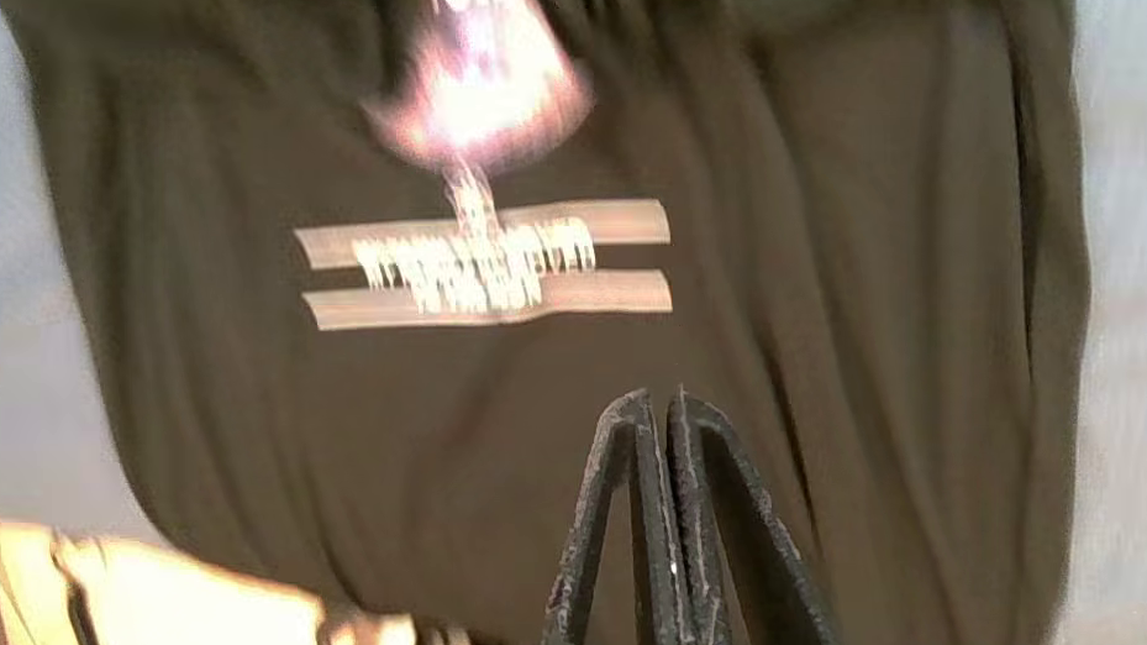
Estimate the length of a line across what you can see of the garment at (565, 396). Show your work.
Actual size ≈ 42.4 cm
Edge pixels: (104, 394), (1076, 400)
Size in the image = sqrt((1076 - 104)^2 + (400 - 394)^2) = 972 px
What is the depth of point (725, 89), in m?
0.272
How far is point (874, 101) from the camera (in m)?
0.265
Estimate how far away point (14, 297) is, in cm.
39.1
